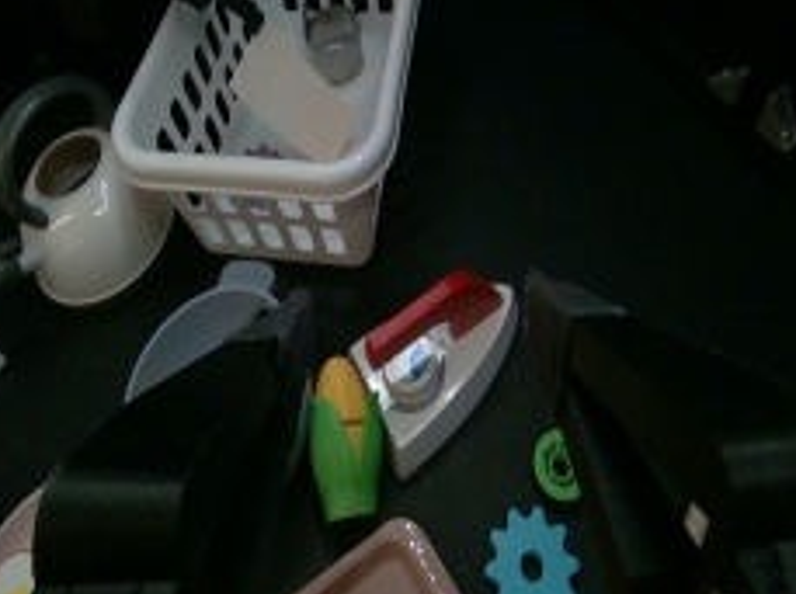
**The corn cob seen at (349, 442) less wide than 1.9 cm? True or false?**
False.

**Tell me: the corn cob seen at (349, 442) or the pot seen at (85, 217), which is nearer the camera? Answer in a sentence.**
In the depth comparison of the corn cob seen at (349, 442) and the pot seen at (85, 217), the closer one is the corn cob.

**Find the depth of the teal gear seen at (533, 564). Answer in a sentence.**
Seen from the camera, the teal gear seen at (533, 564) lies at a depth of 31.5 cm.

